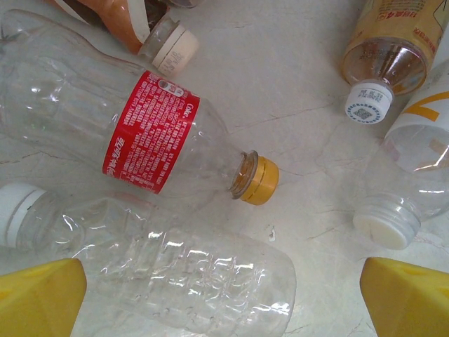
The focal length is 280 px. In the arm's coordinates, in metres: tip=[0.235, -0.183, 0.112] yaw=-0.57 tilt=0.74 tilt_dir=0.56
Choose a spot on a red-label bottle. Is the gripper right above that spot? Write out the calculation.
Red-label bottle: pixel (150, 130)
Going straight down, the gripper lands at: (188, 259)
Gap right in the picture ≈ -0.023 m
Gap up in the picture ≈ 0.059 m
Picture right, in the arm's axes = (cos(yaw), sin(yaw)) = (cos(-0.57), sin(-0.57)) = (0.842, -0.540)
Picture up, in the arm's axes = (-sin(yaw), cos(yaw)) = (0.540, 0.842)
Move = gap right · picture right + gap up · picture up = -0.023 · (0.842, -0.540) + 0.059 · (0.540, 0.842) = (0.012, 0.062) m
Target = tip + move = (0.235, -0.183) + (0.012, 0.062) = (0.247, -0.121) m
Distance to move = √(0.012² + 0.062²) = 0.063 m
Lined up (within 0.02 m)? 0.063 ≥ 0.02, so no
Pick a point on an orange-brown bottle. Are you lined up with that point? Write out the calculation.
Orange-brown bottle: pixel (132, 21)
Going straight down, the gripper lands at: (188, 259)
Gap right in the picture ≈ -0.033 m
Gap up in the picture ≈ 0.132 m
Picture right, in the arm's axes = (cos(yaw), sin(yaw)) = (cos(-0.57), sin(-0.57)) = (0.842, -0.540)
Picture up, in the arm's axes = (-sin(yaw), cos(yaw)) = (0.540, 0.842)
Move = gap right · picture right + gap up · picture up = -0.033 · (0.842, -0.540) + 0.132 · (0.540, 0.842) = (0.043, 0.129) m
Target = tip + move = (0.235, -0.183) + (0.043, 0.129) = (0.278, -0.054) m
Distance to move = √(0.043² + 0.129²) = 0.136 m
Lined up (within 0.02 m)? 0.136 ≥ 0.02, so no
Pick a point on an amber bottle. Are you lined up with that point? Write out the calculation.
Amber bottle: pixel (382, 43)
Going straight down, the gripper lands at: (188, 259)
Gap right in the picture ≈ 0.141 m
Gap up in the picture ≈ 0.146 m
Picture right, in the arm's axes = (cos(yaw), sin(yaw)) = (cos(-0.57), sin(-0.57)) = (0.842, -0.540)
Picture up, in the arm's axes = (-sin(yaw), cos(yaw)) = (0.540, 0.842)
Move = gap right · picture right + gap up · picture up = 0.141 · (0.842, -0.540) + 0.146 · (0.540, 0.842) = (0.198, 0.047) m
Target = tip + move = (0.235, -0.183) + (0.198, 0.047) = (0.433, -0.136) m
Distance to move = √(0.198² + 0.047²) = 0.204 m
Lined up (within 0.02 m)? 0.204 ≥ 0.02, so no
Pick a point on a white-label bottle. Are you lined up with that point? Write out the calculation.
White-label bottle: pixel (421, 154)
Going straight down, the gripper lands at: (188, 259)
Gap right in the picture ≈ 0.173 m
Gap up in the picture ≈ 0.065 m
Picture right, in the arm's axes = (cos(yaw), sin(yaw)) = (cos(-0.57), sin(-0.57)) = (0.842, -0.540)
Picture up, in the arm's axes = (-sin(yaw), cos(yaw)) = (0.540, 0.842)
Move = gap right · picture right + gap up · picture up = 0.173 · (0.842, -0.540) + 0.065 · (0.540, 0.842) = (0.181, -0.039) m
Target = tip + move = (0.235, -0.183) + (0.181, -0.039) = (0.416, -0.222) m
Distance to move = √(0.181² + (-0.039)²) = 0.185 m
Lined up (within 0.02 m)? 0.185 ≥ 0.02, so no
